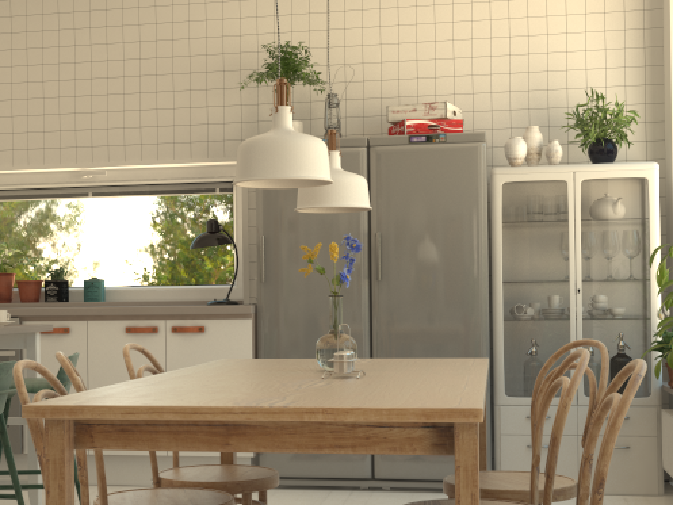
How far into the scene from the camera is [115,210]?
22.6ft

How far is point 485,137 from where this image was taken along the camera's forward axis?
5.94 metres

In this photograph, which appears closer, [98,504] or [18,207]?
[98,504]

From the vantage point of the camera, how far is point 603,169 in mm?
5911

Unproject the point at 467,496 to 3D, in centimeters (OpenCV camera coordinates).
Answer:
(25, 46, 228)

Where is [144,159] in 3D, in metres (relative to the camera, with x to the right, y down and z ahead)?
(-1.08, -0.52, 6.69)

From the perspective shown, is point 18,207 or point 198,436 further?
point 18,207

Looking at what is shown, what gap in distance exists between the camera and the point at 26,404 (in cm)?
257

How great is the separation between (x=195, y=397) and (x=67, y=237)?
15.2ft

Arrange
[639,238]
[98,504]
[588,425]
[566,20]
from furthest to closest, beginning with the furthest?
1. [566,20]
2. [639,238]
3. [588,425]
4. [98,504]

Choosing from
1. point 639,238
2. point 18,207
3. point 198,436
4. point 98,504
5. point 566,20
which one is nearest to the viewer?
point 198,436

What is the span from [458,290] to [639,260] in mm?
862

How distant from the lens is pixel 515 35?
21.1 ft

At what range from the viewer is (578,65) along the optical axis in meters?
6.40

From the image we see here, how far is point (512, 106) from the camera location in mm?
6434

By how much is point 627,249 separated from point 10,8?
3664 millimetres

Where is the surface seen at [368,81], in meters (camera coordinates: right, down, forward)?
(0.17, -0.92, 6.54)

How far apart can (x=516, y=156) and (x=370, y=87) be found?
99cm

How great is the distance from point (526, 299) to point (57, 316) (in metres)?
2.38

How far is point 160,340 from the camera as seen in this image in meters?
6.07

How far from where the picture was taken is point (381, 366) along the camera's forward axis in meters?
3.57

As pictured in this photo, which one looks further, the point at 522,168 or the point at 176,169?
the point at 176,169

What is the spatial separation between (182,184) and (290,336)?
4.34 feet
